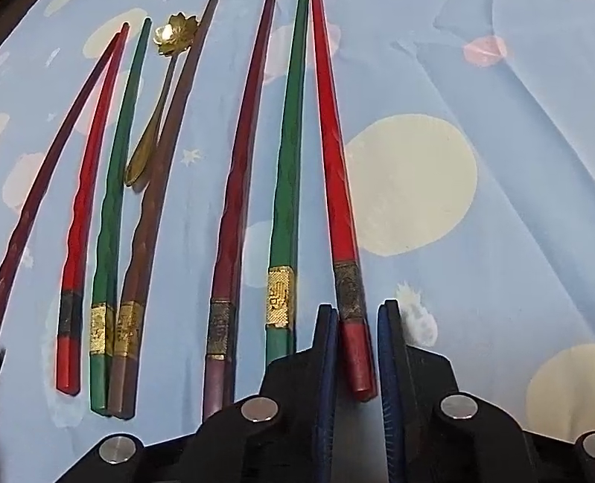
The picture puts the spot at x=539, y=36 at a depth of 15.9 centimeters.
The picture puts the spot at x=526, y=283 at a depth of 11.7 centimeters.
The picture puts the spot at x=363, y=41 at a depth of 18.8 centimeters.
